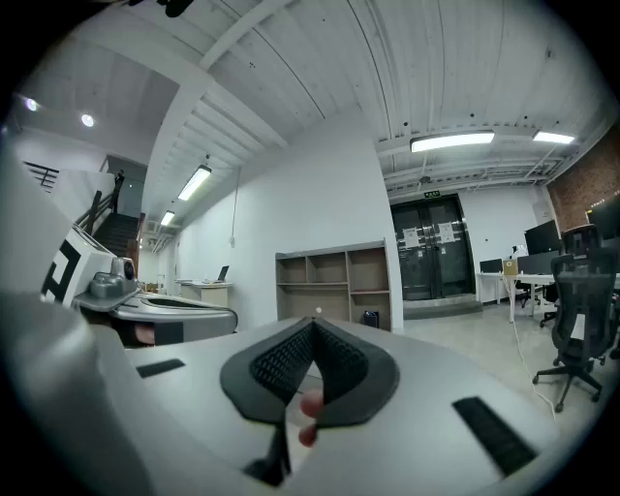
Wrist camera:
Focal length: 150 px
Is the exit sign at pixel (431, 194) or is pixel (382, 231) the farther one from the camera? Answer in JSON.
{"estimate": "exit sign at pixel (431, 194)"}
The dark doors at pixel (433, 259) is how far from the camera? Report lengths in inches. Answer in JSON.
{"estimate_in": 112.2}
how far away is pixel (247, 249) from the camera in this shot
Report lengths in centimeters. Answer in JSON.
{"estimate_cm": 166.8}
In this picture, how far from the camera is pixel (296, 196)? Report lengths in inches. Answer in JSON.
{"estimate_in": 55.0}
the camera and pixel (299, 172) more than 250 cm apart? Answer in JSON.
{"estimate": false}
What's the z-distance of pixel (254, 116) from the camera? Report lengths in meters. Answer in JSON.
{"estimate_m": 1.174}
